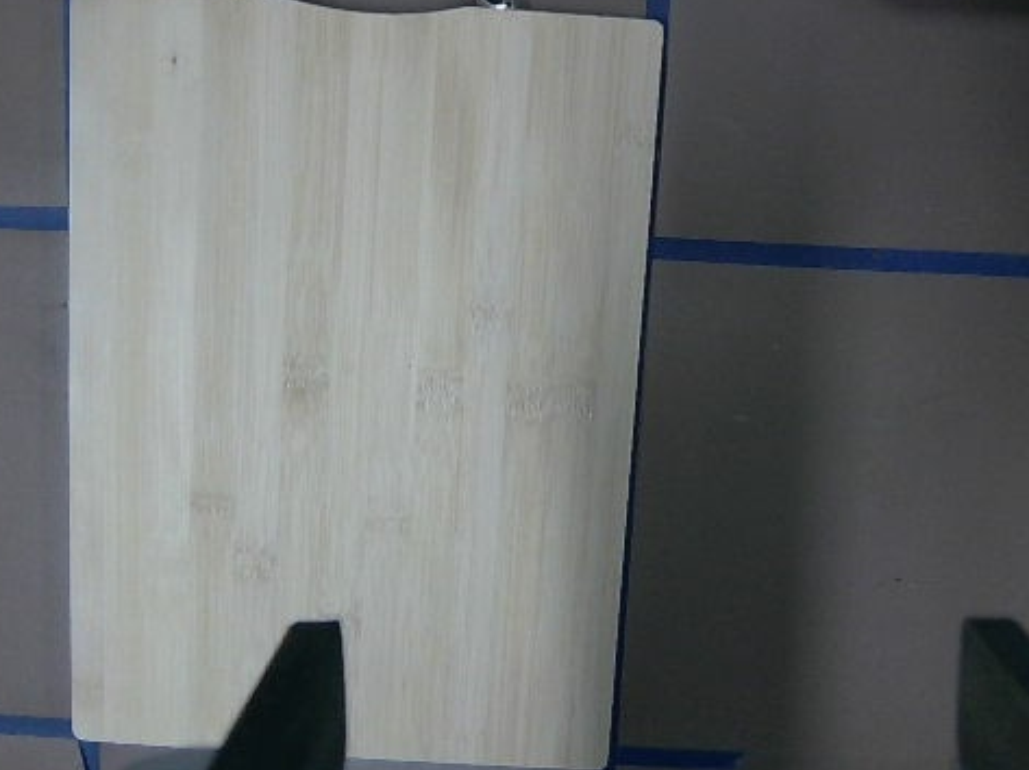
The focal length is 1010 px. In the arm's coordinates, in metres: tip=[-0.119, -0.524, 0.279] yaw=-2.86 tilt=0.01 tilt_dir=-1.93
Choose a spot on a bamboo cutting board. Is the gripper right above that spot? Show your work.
Bamboo cutting board: pixel (353, 373)
Where the gripper would land: (593, 356)
Offset right in the image ≈ -0.102 m
Offset up in the image ≈ -0.005 m
Image right, in the arm's axes = (cos(yaw), sin(yaw)) = (cos(-2.86), sin(-2.86)) = (-0.961, -0.278)
Image up, in the arm's axes = (-sin(yaw), cos(yaw)) = (0.278, -0.961)
Move = offset right * image right + offset up * image up = -0.102 * (-0.961, -0.278) + (-0.005) * (0.278, -0.961) = (0.097, 0.033) m
Target = tip + move = (-0.119, -0.524) + (0.097, 0.033) = (-0.022, -0.491) m
Distance to move = sqrt(0.097^2 + 0.033^2) = 0.102 m
Lined up (within 0.02 m)? 0.102 >= 0.02, so no
